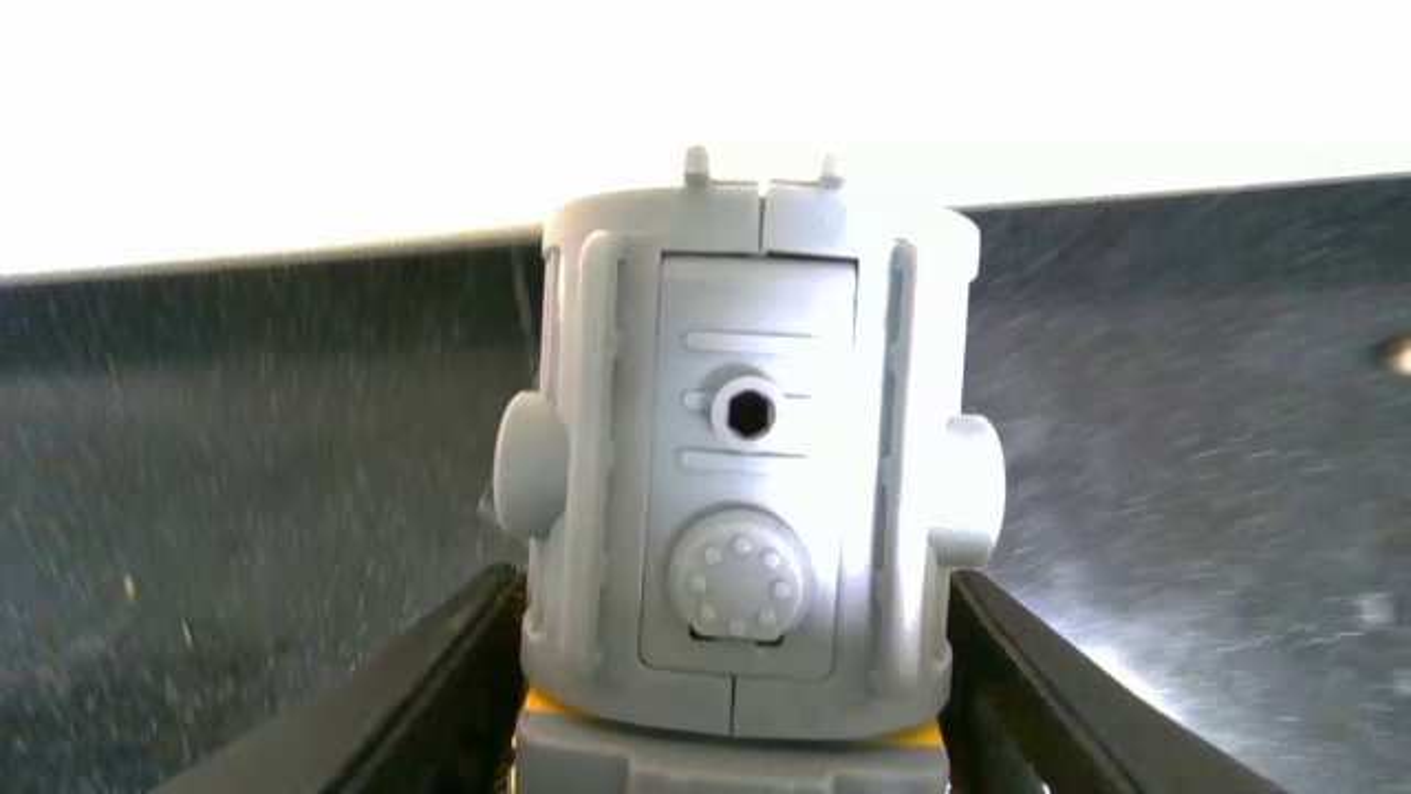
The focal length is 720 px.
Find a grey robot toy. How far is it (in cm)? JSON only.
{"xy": [739, 554], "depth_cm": 6.5}
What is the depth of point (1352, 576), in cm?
22.2
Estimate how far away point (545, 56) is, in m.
0.16
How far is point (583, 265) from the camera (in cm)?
7.0
